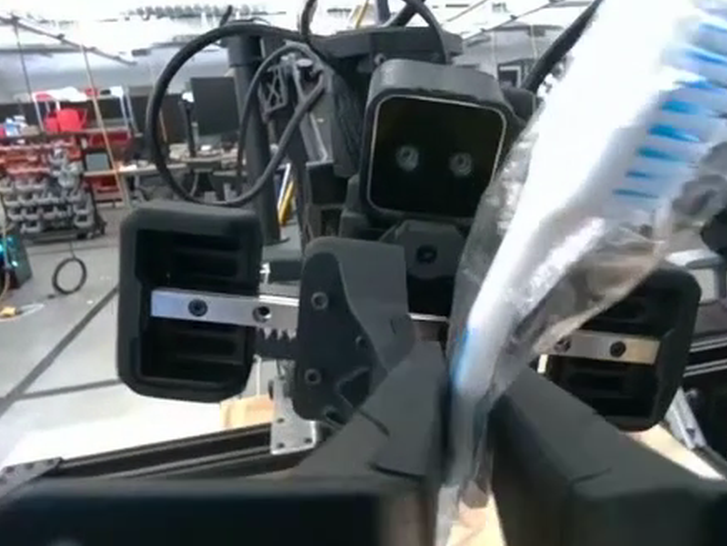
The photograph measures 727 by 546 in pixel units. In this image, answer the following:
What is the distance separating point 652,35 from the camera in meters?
0.064

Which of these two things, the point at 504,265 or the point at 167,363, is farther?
the point at 167,363

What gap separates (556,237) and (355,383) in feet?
0.402

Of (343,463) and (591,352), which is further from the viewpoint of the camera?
(591,352)

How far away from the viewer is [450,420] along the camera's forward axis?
8.5cm

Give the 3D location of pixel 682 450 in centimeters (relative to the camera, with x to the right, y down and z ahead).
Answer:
(36.0, 20.0, 57.5)

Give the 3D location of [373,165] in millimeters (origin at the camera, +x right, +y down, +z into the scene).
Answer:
(4, -40, 203)

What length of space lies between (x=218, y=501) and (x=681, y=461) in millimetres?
664

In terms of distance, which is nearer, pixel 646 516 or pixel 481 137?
pixel 646 516

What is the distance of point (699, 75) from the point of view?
0.063 metres

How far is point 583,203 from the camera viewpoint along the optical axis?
0.233 ft

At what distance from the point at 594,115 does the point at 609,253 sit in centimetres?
1.9

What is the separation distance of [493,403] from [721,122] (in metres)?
0.052

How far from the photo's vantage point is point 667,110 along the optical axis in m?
0.065

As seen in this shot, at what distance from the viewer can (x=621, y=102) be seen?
0.066m

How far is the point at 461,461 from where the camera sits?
0.282 ft

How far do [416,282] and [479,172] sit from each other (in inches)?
1.92

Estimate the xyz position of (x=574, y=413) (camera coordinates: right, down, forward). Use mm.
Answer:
(29, 19, 72)

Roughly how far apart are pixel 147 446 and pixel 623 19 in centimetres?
70.8

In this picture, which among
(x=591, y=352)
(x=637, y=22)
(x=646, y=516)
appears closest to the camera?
(x=646, y=516)

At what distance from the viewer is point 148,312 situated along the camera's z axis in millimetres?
190

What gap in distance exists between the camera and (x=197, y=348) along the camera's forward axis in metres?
0.201

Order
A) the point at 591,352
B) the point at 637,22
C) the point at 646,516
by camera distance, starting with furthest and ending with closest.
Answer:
the point at 591,352
the point at 637,22
the point at 646,516
